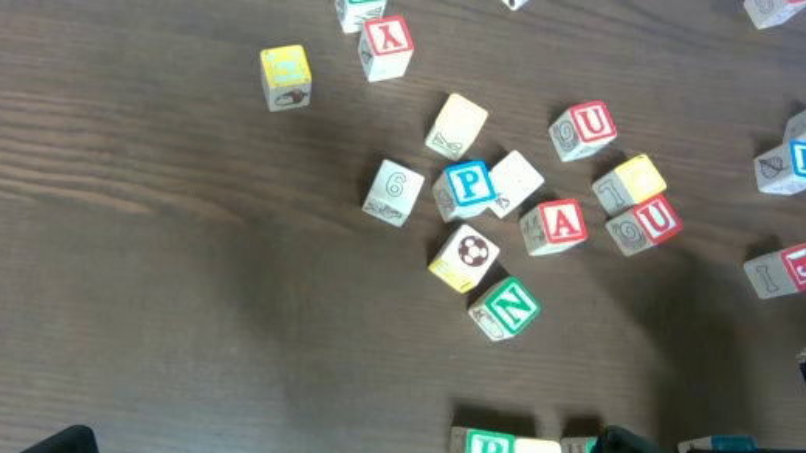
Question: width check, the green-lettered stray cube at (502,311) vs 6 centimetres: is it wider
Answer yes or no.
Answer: no

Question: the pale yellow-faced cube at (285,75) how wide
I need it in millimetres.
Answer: Probably around 34 millimetres.

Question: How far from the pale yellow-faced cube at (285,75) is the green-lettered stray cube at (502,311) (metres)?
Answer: Roughly 0.212 metres.

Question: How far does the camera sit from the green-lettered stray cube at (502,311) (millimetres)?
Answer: The depth is 321 millimetres.

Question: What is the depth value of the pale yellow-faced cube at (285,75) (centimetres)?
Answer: The pale yellow-faced cube at (285,75) sits about 34.0 centimetres away.

